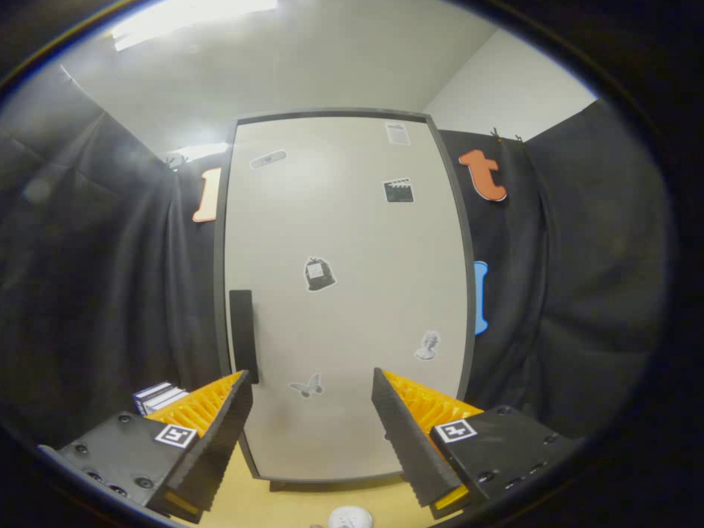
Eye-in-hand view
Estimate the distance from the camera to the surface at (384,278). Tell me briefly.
About 30.5cm from the camera.

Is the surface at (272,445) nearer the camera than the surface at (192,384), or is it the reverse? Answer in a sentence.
Pretty sure it's the surface at (272,445).

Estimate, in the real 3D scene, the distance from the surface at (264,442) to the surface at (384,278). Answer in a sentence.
It comes to 33.0cm.

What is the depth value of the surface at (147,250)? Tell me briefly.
Roughly 71.7cm from the viewpoint.

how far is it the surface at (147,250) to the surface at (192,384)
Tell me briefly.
Close to 67.4cm.

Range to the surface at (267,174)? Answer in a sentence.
Its depth is about 31.2cm.

